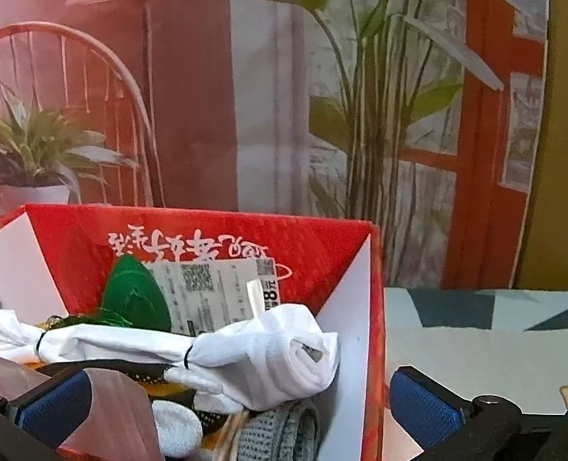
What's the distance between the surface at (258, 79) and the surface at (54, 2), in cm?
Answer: 30.2 cm
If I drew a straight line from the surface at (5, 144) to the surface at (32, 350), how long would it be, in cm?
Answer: 48.6 cm
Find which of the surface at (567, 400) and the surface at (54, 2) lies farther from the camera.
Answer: the surface at (54, 2)
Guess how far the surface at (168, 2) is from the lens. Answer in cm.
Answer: 50.2 cm
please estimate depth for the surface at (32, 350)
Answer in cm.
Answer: 25.5 cm
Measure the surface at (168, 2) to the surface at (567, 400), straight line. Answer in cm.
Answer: 59.5 cm
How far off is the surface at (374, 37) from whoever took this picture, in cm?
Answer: 49.4 cm
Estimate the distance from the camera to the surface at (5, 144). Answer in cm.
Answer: 60.3 cm
